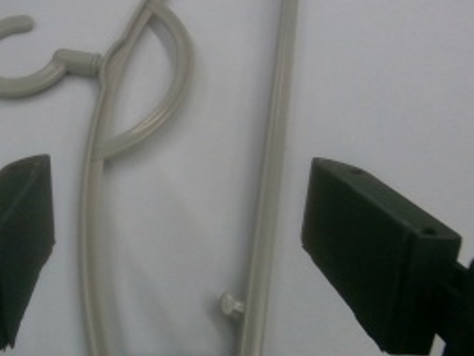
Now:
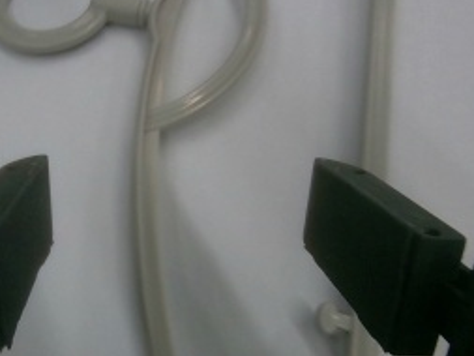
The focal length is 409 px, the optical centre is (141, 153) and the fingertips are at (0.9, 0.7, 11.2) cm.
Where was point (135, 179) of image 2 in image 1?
[81, 200]
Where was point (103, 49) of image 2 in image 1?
[62, 94]
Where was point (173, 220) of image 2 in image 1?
[112, 232]
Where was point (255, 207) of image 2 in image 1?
[179, 220]
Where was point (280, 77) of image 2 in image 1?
[203, 117]
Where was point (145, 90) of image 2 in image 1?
[94, 128]
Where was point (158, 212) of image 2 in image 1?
[99, 227]
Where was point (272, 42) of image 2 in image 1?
[198, 88]
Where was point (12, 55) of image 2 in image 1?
out of view
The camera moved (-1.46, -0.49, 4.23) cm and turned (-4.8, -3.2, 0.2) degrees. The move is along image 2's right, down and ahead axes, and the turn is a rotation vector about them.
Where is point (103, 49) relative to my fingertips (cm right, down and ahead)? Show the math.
In image 1: (62, 94)
Lens distortion: small
Without the rotation = (62, 94) rotated by (4.8, 3.2, -0.2) degrees = (84, 59)
Disparity in x = 84 - 103 = -19 px
Pixels from centre = 84 - 141 = -57 px
Depth = (focal length × move right - pixels from centre × move ahead) / disparity = (409 × (-1.46) - (-57) × 4.23) / (-19) = (-597.14 - (-241.11)) / (-19) = -356.03 / (-19) = 18.7 cm
Right of the camera = (x - centre x) × depth / focal length = (103 - 141) × 18.7 / 409 = -1.7 cm
Down from the camera = (y - centre y) × depth / focal length = (49 - 153) × 18.7 / 409 = -4.8 cm
Offset = (right, down, depth) - fingertips = (-1.7, -4.8, 18.7) - (0.9, 0.7, 11.2) = (-2.6, -5.5, 7.5) cm
Between the fingers? no
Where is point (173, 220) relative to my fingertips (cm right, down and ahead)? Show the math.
In image 1: (112, 232)
Lens distortion: small
Without the rotation = (112, 232) rotated by (4.8, 3.2, -0.2) degrees = (135, 197)
Disparity in x = 135 - 173 = -38 px
Pixels from centre = 135 - 141 = -6 px
Depth = (focal length × move right - pixels from centre × move ahead) / disparity = (409 × (-1.46) - (-6) × 4.23) / (-38) = (-597.14 - (-25.38)) / (-38) = -571.76 / (-38) = 15.0 cm
Right of the camera = (x - centre x) × depth / focal length = (173 - 141) × 15.0 / 409 = 1.2 cm
Down from the camera = (y - centre y) × depth / focal length = (220 - 153) × 15.0 / 409 = 2.5 cm
Offset = (right, down, depth) - fingertips = (1.2, 2.5, 15.0) - (0.9, 0.7, 11.2) = (0.3, 1.8, 3.8) cm
Between the fingers? no
